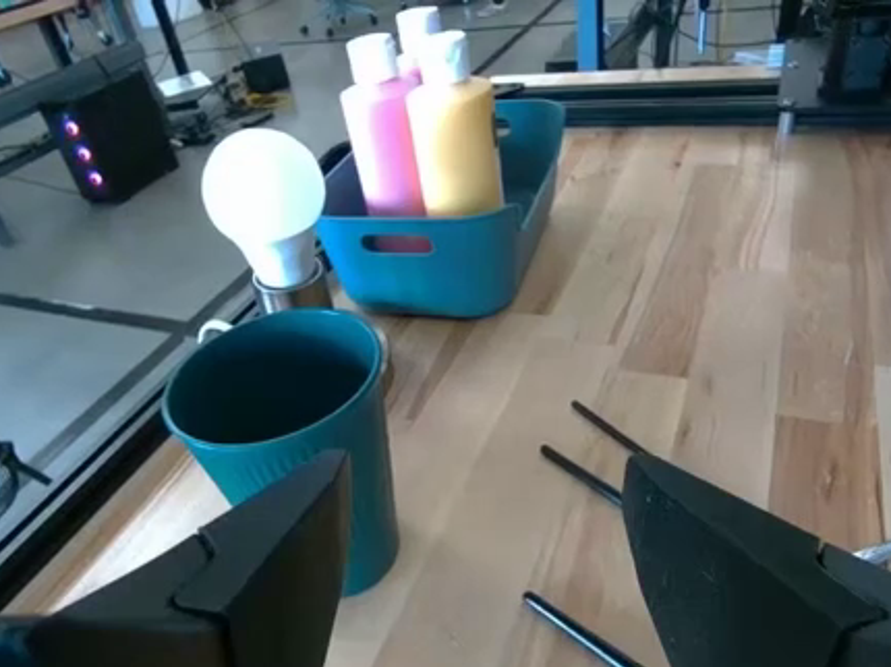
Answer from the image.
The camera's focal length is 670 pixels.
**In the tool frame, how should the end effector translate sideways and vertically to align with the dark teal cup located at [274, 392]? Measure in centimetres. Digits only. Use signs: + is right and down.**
-7.9, 4.9

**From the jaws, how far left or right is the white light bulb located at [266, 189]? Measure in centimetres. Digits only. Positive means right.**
-8.8

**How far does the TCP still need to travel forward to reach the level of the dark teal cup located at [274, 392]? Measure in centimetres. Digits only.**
17.2

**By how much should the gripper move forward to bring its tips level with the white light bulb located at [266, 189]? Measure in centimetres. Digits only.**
22.5

